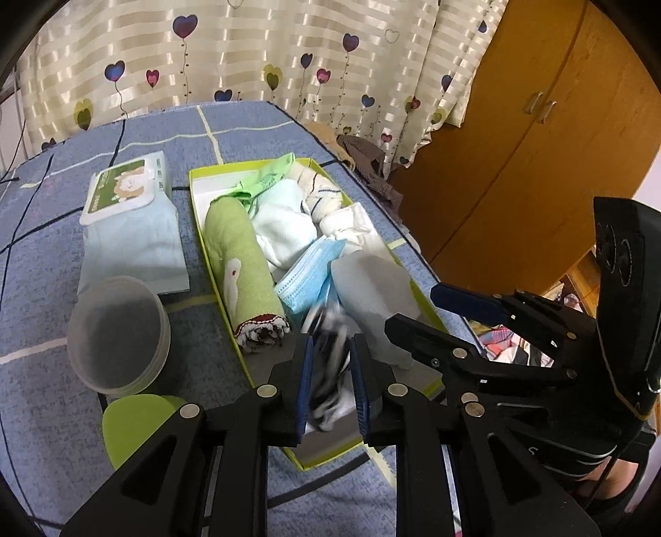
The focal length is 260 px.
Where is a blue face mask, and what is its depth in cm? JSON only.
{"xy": [299, 288], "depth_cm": 16.4}
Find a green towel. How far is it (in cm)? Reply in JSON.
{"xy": [244, 280], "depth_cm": 14.6}
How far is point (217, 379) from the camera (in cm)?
15.4
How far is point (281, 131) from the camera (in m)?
0.384
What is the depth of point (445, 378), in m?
0.101
